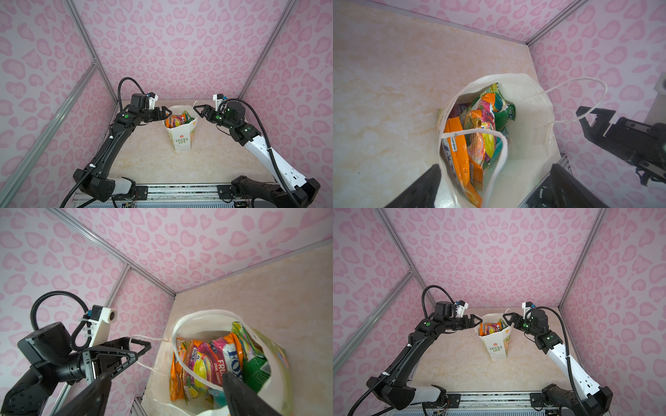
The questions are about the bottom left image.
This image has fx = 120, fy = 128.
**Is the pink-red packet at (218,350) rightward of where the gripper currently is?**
yes

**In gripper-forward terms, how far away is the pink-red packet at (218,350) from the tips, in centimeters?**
12.3cm

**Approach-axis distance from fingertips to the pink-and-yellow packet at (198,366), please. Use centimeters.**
11.4cm

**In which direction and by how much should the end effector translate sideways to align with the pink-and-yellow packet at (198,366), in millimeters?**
right 73mm

